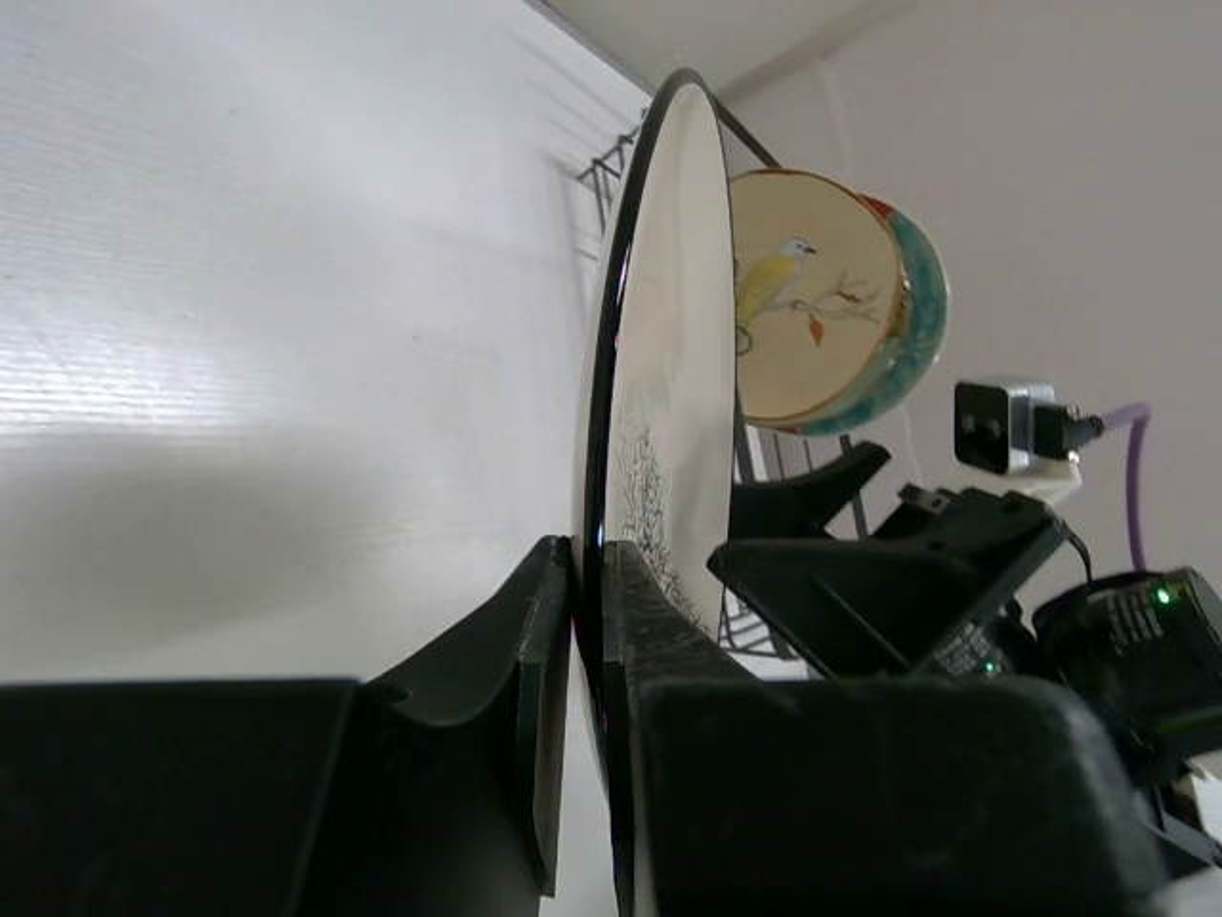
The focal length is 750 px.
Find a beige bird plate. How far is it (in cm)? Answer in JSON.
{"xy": [816, 256], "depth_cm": 57.4}
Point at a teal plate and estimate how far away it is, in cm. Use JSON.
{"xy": [923, 266], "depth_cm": 61.1}
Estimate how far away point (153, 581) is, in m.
0.264
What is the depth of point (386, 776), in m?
0.041
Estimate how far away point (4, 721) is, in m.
0.033
